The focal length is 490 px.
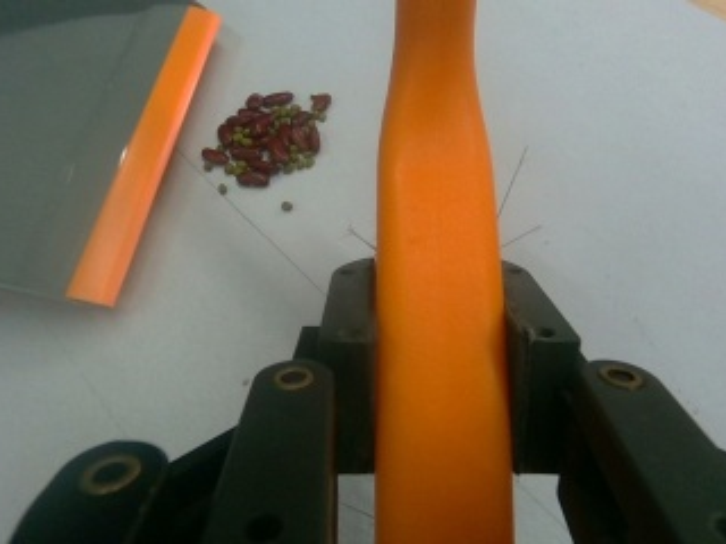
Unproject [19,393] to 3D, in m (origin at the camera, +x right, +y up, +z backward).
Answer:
(-0.132, -0.047, -0.194)

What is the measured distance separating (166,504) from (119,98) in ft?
0.847

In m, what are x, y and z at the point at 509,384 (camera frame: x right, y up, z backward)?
(0.024, -0.019, -0.081)

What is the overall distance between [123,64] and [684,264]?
11.96 inches

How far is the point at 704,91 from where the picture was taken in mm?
265

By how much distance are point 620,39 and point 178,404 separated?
307 mm

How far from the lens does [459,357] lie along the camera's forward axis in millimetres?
82

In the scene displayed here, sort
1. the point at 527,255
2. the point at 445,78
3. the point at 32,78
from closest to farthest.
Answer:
the point at 445,78
the point at 527,255
the point at 32,78

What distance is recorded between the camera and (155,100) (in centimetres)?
23.5

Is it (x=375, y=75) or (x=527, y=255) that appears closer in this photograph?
(x=527, y=255)

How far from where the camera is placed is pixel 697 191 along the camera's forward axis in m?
0.235

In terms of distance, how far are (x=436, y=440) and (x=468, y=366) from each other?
0.013 m

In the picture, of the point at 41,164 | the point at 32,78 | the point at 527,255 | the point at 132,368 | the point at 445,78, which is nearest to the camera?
the point at 445,78

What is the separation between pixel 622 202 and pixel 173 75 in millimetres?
226

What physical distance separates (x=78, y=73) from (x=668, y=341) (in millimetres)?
321

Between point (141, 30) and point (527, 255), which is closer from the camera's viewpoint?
point (527, 255)

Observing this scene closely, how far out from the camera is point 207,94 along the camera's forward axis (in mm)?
265

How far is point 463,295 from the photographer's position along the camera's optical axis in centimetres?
8.6

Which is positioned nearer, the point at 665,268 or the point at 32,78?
the point at 665,268

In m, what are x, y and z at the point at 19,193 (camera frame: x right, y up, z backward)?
(-0.161, 0.037, -0.236)

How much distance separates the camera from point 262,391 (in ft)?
0.227

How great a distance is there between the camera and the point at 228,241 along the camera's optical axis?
22.4cm

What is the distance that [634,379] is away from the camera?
69mm
